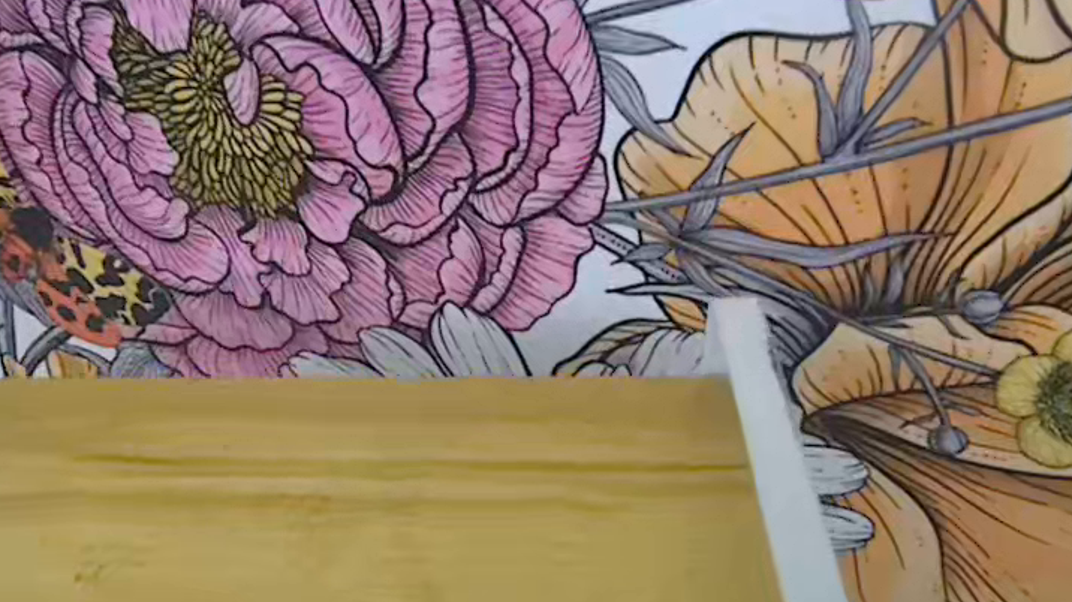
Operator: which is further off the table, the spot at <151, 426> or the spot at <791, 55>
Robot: The spot at <791, 55>.
